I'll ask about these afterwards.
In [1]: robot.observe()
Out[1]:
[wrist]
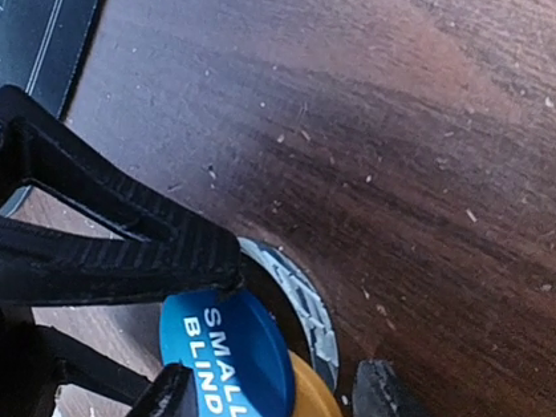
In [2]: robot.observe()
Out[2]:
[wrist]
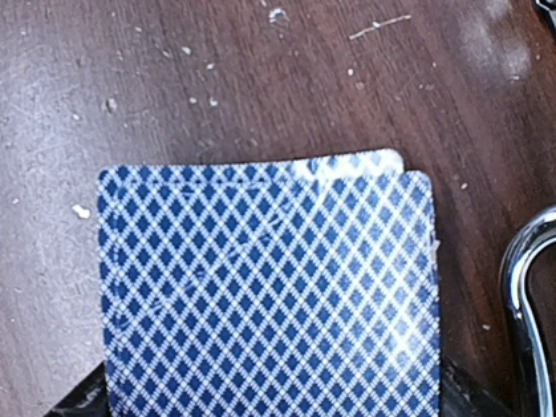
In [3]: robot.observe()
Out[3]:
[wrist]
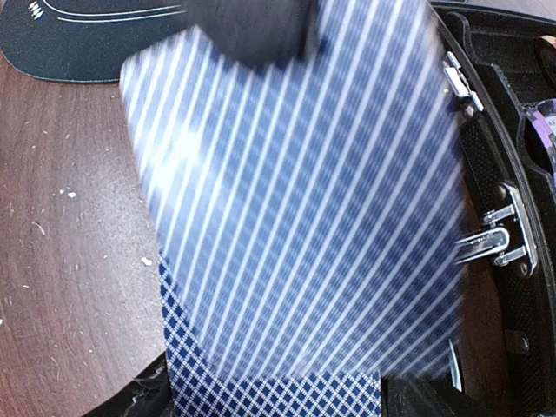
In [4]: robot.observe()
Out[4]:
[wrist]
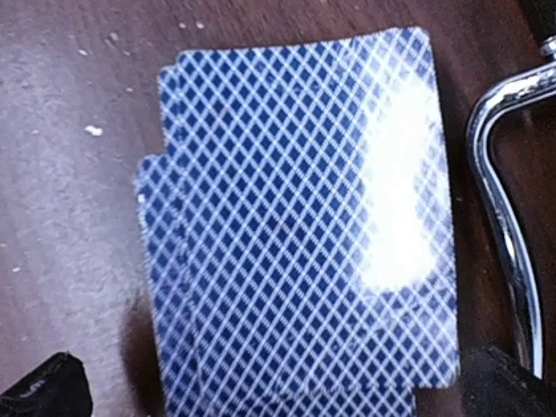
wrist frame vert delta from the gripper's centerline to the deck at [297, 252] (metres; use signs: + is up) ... 0.03
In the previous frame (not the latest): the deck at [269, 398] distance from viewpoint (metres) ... 0.07
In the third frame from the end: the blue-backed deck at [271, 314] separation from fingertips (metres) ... 0.03
